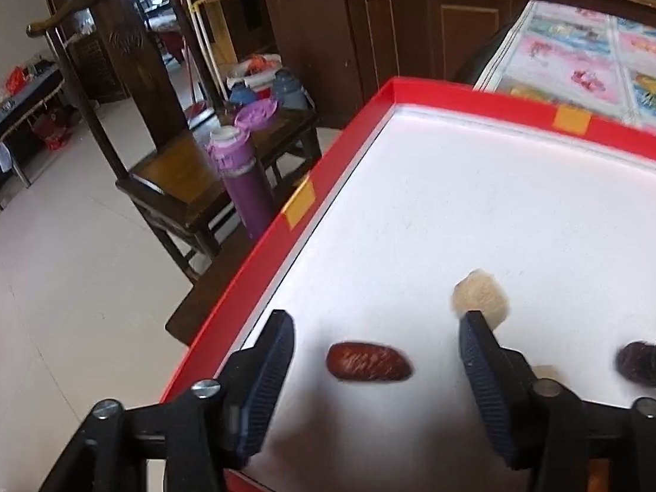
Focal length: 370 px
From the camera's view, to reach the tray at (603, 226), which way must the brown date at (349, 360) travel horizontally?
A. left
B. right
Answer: B. right
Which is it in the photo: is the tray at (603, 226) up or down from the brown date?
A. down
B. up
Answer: B. up
